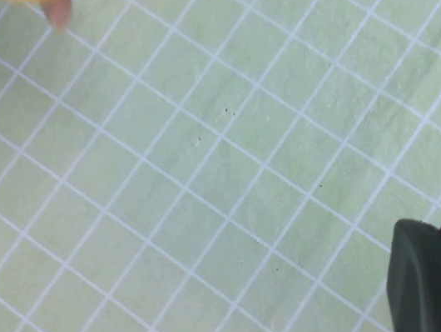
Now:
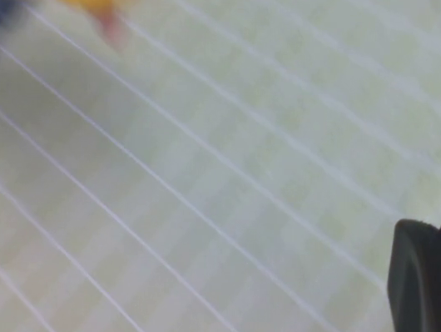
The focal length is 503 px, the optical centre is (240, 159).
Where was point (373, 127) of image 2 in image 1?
[331, 51]
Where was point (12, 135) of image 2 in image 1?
out of view
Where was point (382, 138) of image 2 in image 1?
[341, 64]
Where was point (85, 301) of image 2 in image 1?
[36, 268]
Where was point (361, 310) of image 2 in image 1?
[327, 249]
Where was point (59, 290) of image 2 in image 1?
[5, 259]
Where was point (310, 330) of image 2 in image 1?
[278, 273]
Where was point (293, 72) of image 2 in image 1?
out of view
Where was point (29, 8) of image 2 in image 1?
out of view
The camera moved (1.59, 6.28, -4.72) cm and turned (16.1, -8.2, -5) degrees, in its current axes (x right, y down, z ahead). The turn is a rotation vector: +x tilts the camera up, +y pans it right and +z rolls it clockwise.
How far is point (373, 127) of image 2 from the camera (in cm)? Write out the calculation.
In image 1: (331, 51)
Lens distortion: small
Without the rotation = (331, 51) rotated by (-16.1, 8.2, 5) degrees = (409, 204)
Shift in y = 204 - 127 = 77 px
Pixels from centre = 204 - 159 = 45 px
Depth = (focal length * move down - pixels from centre * move ahead) / shift = (503 * 6.28 - 45 * (-4.72)) / 77 = (3158.84 - (-212.4)) / 77 = 3371.24 / 77 = 43.8 cm
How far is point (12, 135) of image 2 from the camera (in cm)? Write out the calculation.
In image 1: out of view, so can't triangulate
Depth by eye ~ 49.6 cm
